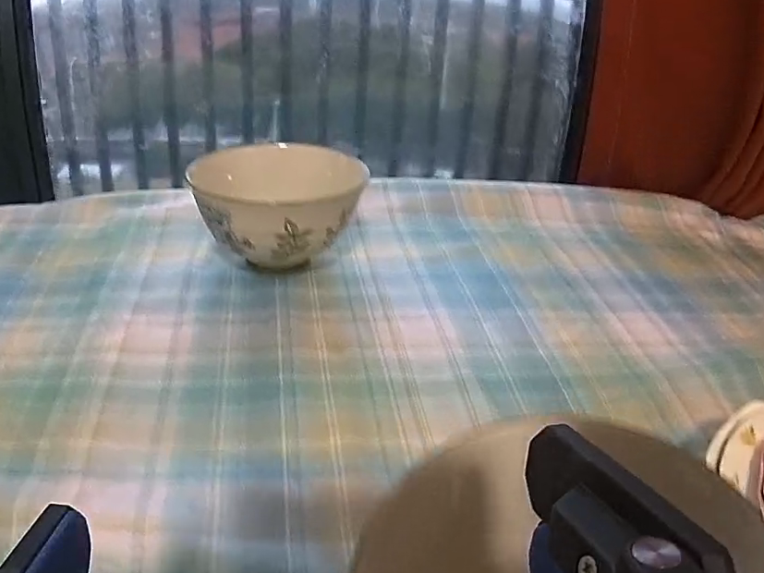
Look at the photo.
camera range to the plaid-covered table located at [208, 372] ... 31.1 cm
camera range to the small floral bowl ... 33.3 cm
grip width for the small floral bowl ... 10.2 cm
